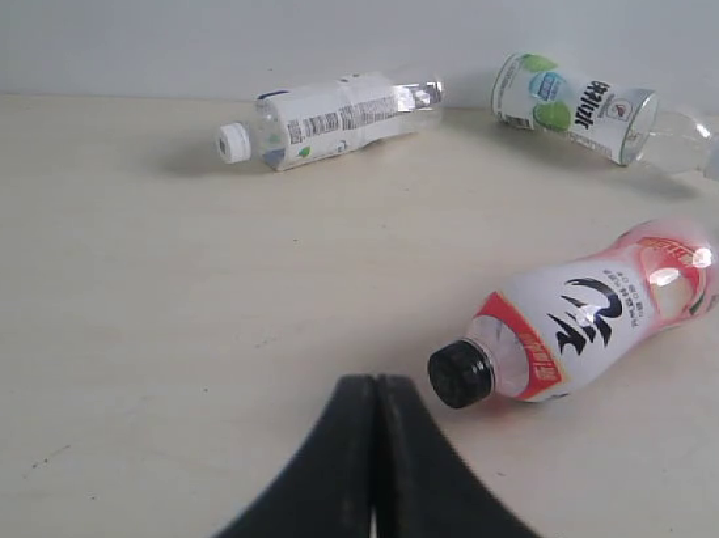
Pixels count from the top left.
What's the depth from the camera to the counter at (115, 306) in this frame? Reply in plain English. The camera is separated from the counter at (115, 306) by 40.1 centimetres.
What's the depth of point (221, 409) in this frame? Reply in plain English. The camera is separated from point (221, 409) by 34.4 centimetres.
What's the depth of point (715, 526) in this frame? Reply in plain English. The camera is separated from point (715, 526) by 30.4 centimetres.
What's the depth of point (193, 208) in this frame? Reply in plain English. The camera is separated from point (193, 208) by 49.4 centimetres.
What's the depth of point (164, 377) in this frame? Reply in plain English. The camera is separated from point (164, 377) by 35.9 centimetres.
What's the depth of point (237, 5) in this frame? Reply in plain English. The camera is separated from point (237, 5) by 60.1 centimetres.
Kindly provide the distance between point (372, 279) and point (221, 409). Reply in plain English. The estimated distance from point (221, 409) to point (372, 279) is 14.1 centimetres.
